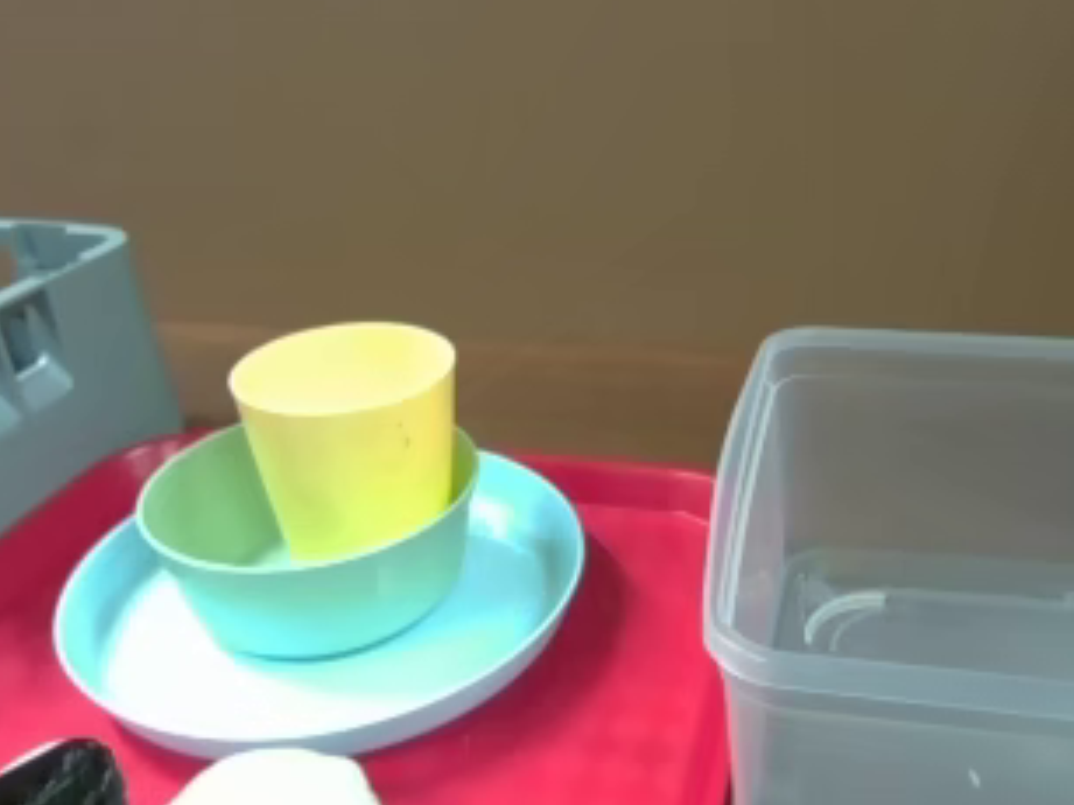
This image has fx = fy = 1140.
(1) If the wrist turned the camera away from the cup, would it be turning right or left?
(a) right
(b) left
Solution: a
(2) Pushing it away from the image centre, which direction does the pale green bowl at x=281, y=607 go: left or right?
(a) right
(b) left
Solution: b
